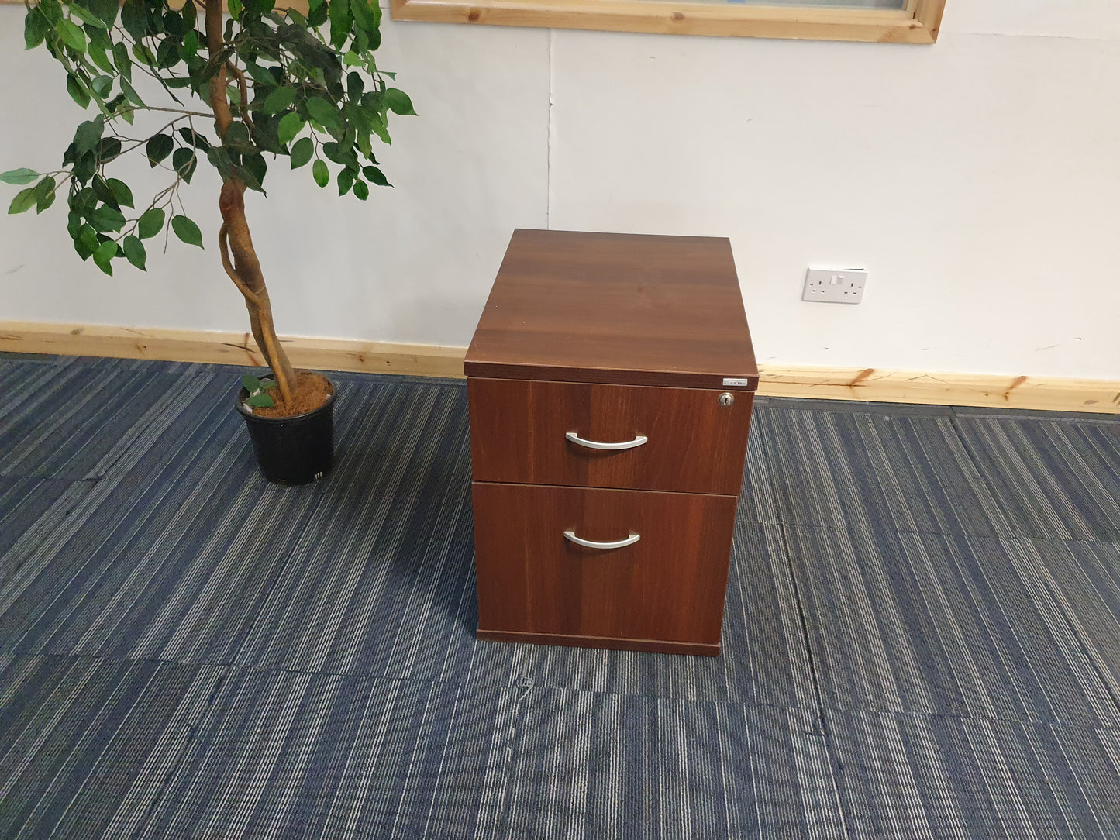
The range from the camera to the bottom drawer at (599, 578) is 1.9 m.
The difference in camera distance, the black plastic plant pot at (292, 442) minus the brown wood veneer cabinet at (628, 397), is 0.6 m.
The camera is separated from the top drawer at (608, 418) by 1.7 m.
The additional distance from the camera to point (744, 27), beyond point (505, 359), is 0.6 m.
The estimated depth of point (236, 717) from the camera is 1.9 m.
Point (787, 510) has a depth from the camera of 2.3 m.
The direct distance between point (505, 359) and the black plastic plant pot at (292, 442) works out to 0.8 m.
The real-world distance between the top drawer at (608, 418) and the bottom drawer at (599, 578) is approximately 0.3 m.
